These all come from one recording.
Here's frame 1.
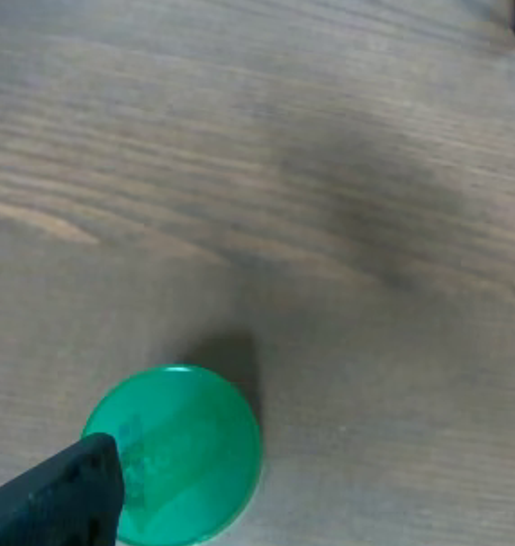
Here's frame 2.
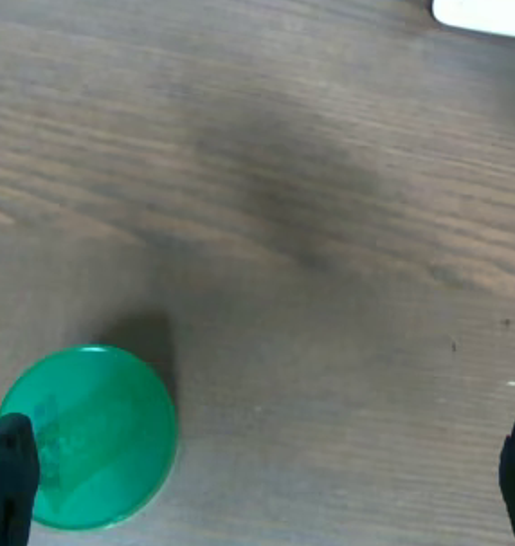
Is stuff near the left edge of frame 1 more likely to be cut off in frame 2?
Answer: Yes
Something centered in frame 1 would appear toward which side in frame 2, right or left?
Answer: Left
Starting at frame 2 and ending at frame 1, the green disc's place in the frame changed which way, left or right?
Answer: Right
